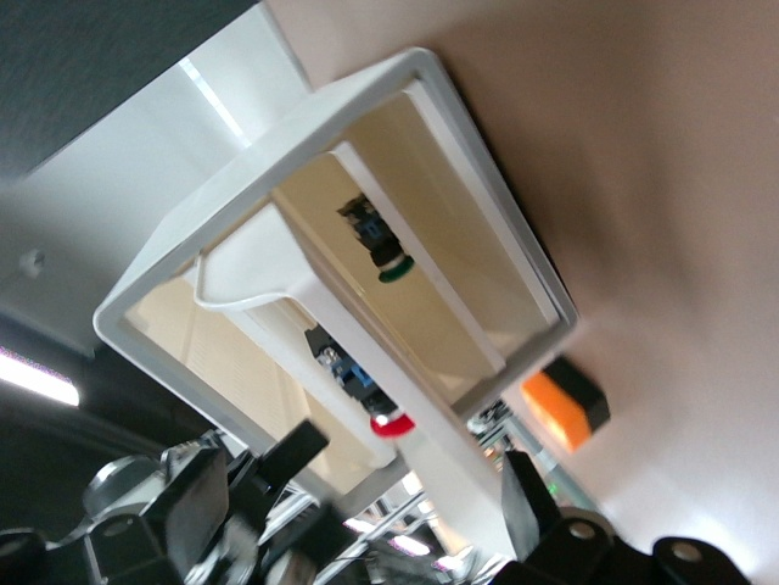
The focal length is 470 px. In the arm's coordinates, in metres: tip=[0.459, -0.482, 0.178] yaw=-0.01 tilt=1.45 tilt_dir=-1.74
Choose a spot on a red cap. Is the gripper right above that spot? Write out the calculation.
Red cap: pixel (391, 425)
Going straight down, the gripper lands at: (744, 161)
Gap right in the picture: about 0.005 m (measured in the arm's xy plane; from this camera angle, the point appears left of the landing spot)
Gap up in the picture: about -0.112 m
Picture right, in the arm's axes = (cos(yaw), sin(yaw)) = (cos(-0.01), sin(-0.01)) = (1.000, -0.010)
Picture up, in the arm's axes = (-sin(yaw), cos(yaw)) = (0.010, 1.000)
Move = gap right * picture right + gap up * picture up = 0.005 * (1.000, -0.010) + (-0.112) * (0.010, 1.000) = (0.004, -0.112) m
Goal = tip + move = (0.459, -0.482) + (0.004, -0.112) = (0.463, -0.594) m
Length of the move = sqrt(0.004^2 + (-0.112)^2) = 0.112 m
Lined up (within 0.02 m)? 0.112 >= 0.02, so no
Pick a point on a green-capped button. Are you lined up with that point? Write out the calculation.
Green-capped button: pixel (380, 250)
Going straight down, the gripper lands at: (744, 161)
Gap right in the picture: about -0.105 m
Gap up in the picture: about -0.242 m
Picture right, in the arm's axes = (cos(yaw), sin(yaw)) = (cos(-0.01), sin(-0.01)) = (1.000, -0.010)
Picture up, in the arm's axes = (-sin(yaw), cos(yaw)) = (0.010, 1.000)
Move = gap right * picture right + gap up * picture up = -0.105 * (1.000, -0.010) + (-0.242) * (0.010, 1.000) = (-0.107, -0.241) m
Goal = tip + move = (0.459, -0.482) + (-0.107, -0.241) = (0.352, -0.723) m
Length of the move = sqrt((-0.107)^2 + (-0.241)^2) = 0.264 m
Lined up (within 0.02 m)? 0.264 >= 0.02, so no
